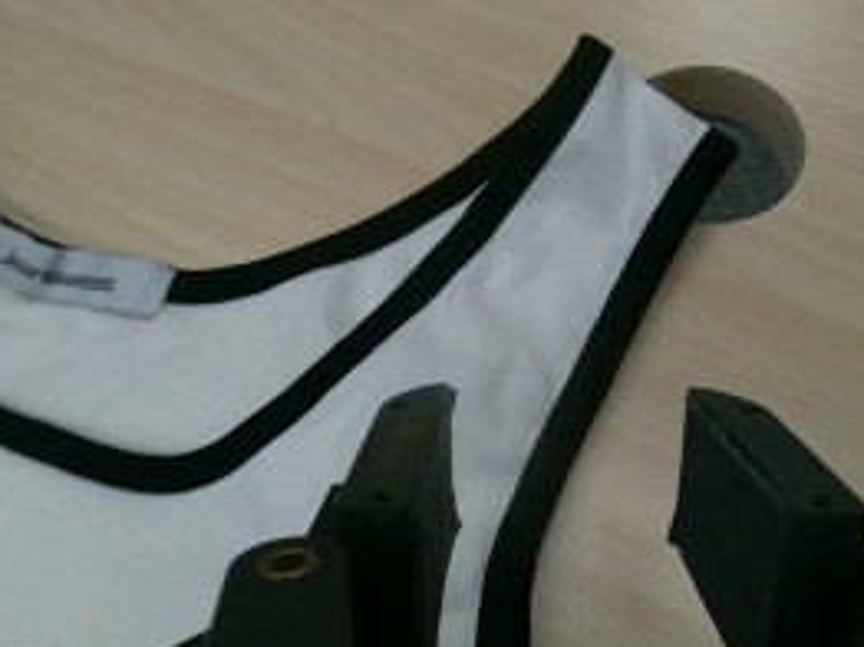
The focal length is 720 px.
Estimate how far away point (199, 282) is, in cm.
18.5
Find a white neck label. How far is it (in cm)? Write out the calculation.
Pixel: (70, 262)
Edge pixels: (57, 303), (74, 250)
Size in the image = √((74 - 57)² + (303 - 250)²) = 56 px
Actual size ≈ 1.5 cm
Depth = focal length × actual size / size in the image = 720 × 1.5 / 56 = 19.3 cm
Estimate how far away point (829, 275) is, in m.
0.176
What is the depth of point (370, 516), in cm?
7.2
